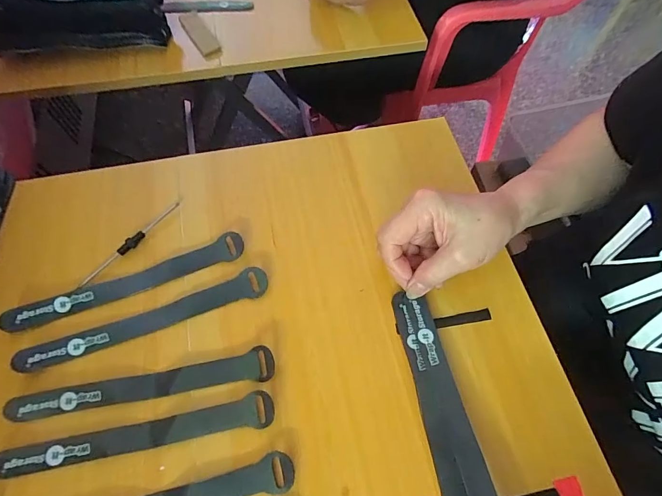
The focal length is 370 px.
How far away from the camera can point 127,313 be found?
319 mm

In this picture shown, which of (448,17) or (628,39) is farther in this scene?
(628,39)

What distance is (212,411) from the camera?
0.281 metres

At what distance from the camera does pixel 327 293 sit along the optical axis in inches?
12.92

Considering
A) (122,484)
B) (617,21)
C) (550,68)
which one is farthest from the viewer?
(617,21)

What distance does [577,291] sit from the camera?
0.367m

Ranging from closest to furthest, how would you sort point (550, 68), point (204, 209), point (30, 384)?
point (30, 384) → point (204, 209) → point (550, 68)

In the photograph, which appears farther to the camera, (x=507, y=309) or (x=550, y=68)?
(x=550, y=68)

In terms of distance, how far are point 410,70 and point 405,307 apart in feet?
1.859

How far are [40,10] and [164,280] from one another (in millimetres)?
413

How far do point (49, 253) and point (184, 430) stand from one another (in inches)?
8.36

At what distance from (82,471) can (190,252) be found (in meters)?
0.179

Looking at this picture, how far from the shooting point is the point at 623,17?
1.606 metres

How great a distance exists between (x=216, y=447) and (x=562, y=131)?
1.333m

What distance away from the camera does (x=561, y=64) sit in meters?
1.417

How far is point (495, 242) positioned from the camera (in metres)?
0.277

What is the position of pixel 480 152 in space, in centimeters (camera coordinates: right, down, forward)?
(39.0, -24.7, 95.9)

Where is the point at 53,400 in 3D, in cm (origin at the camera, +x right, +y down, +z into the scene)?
(-20.8, 11.5, 28.4)

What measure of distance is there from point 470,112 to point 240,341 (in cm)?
121.0

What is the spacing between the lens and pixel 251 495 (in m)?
0.256

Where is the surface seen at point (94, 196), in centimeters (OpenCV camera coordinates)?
(-23.1, -5.0, 37.7)

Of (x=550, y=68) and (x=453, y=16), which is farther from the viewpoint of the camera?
(x=550, y=68)

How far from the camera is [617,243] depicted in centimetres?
28.7
